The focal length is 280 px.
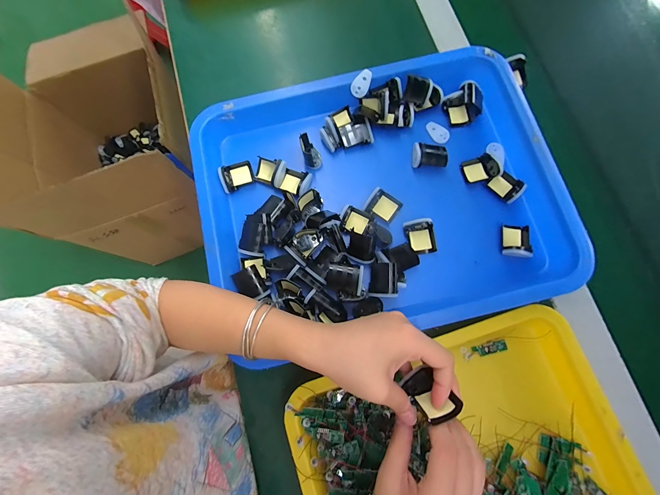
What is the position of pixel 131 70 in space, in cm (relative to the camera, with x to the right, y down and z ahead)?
(-66.6, -59.6, 95.5)

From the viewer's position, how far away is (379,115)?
0.389 metres

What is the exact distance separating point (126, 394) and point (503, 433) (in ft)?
1.198

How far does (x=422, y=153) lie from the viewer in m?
0.371

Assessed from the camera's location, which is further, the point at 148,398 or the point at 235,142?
the point at 235,142

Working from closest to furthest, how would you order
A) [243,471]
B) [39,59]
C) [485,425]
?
[243,471] → [485,425] → [39,59]

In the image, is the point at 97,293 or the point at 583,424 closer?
the point at 97,293

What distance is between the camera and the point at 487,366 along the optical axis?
359 mm

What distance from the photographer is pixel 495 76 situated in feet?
1.249

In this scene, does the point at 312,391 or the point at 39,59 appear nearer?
the point at 312,391

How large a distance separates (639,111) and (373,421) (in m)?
0.664

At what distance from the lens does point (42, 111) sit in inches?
33.63

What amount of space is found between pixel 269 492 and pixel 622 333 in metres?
1.320

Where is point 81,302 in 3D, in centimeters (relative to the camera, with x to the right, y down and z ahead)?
(-19.2, 4.2, 21.9)

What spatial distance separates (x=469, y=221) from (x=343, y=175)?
0.182 m

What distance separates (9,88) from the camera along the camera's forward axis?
29.95 inches

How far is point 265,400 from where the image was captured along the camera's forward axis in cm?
33.9

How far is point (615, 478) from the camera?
0.971 feet

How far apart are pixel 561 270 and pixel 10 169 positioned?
1130 mm

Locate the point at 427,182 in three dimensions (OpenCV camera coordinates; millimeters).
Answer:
(133, -89, 388)

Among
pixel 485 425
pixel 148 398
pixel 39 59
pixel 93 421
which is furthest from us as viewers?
pixel 39 59

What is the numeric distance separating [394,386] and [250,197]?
294 millimetres

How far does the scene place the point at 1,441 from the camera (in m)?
0.144
